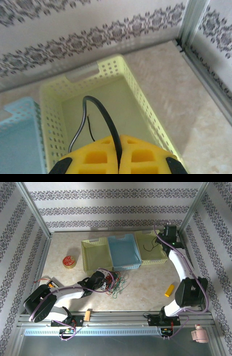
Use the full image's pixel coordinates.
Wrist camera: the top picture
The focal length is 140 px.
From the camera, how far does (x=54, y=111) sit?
1.107 feet

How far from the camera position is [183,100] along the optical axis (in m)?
0.352

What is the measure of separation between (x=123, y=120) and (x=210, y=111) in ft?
0.675

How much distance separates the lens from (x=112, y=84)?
394mm

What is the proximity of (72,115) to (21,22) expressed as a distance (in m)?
0.245

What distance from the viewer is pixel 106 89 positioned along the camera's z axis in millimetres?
391

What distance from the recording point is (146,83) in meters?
0.390

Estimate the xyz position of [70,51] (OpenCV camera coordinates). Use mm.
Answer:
(-135, -108, 417)

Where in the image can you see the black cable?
(107, 121)

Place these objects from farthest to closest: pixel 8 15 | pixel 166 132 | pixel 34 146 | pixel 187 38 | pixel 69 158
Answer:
pixel 187 38 → pixel 34 146 → pixel 8 15 → pixel 166 132 → pixel 69 158

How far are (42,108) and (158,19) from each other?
0.380 m

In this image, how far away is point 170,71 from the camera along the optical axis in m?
0.398

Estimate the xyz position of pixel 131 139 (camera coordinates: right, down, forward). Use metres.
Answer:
(0.009, 0.029, 0.082)

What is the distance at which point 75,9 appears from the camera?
1.067 feet

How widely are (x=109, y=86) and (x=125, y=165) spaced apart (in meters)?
0.339

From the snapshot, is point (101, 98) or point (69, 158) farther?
point (101, 98)

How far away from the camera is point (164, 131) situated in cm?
24.3

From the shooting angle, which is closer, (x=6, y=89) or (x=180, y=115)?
(x=180, y=115)
